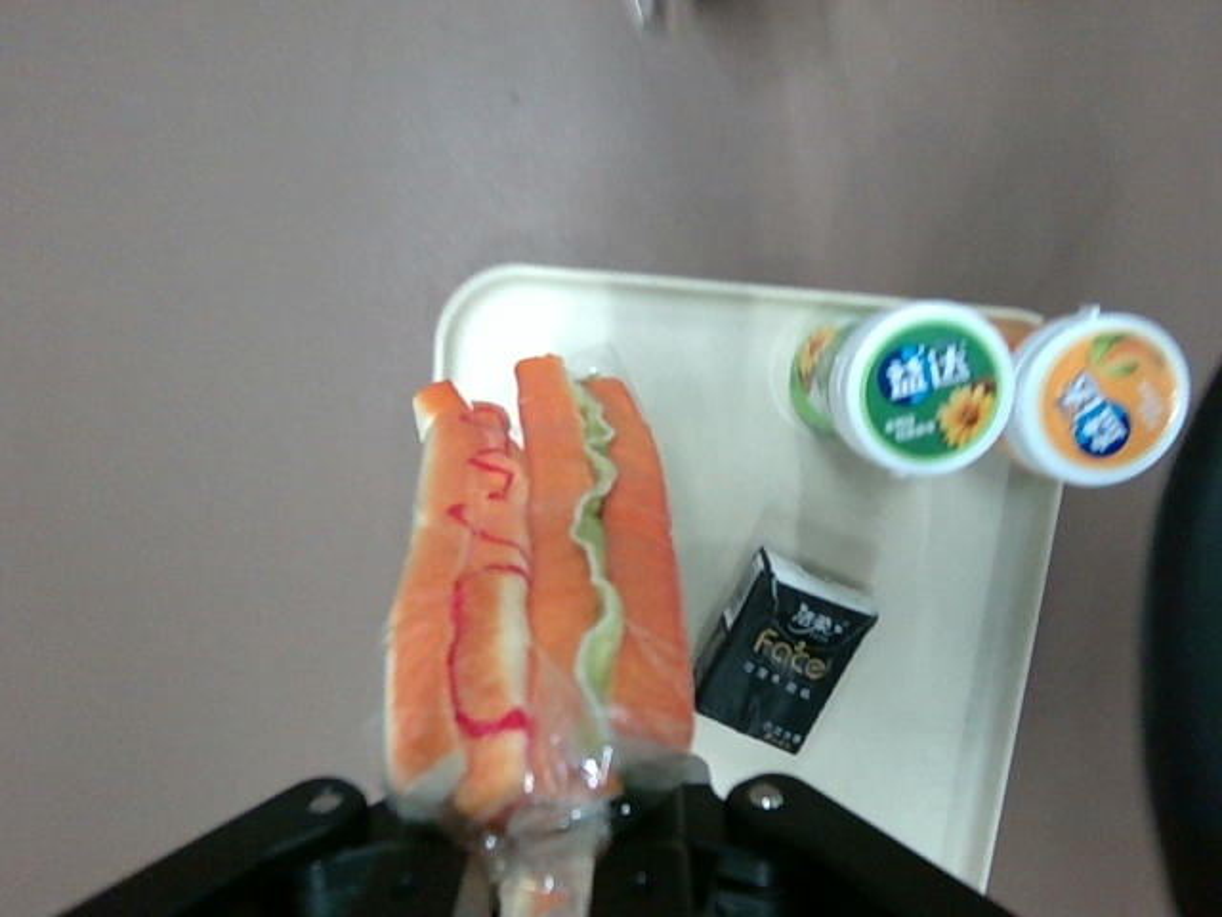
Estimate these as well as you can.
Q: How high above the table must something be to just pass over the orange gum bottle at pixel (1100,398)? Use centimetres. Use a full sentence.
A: The top of the orange gum bottle at pixel (1100,398) is 8.5cm above the table.
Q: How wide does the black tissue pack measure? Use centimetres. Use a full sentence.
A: Side to side, the width of the black tissue pack is about 5.4cm.
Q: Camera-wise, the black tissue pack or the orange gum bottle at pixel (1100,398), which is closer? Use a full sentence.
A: Of the black tissue pack and the orange gum bottle at pixel (1100,398), the lower depth value goes to the orange gum bottle.
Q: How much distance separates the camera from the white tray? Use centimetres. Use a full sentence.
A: The camera depth at the white tray is 33.9cm.
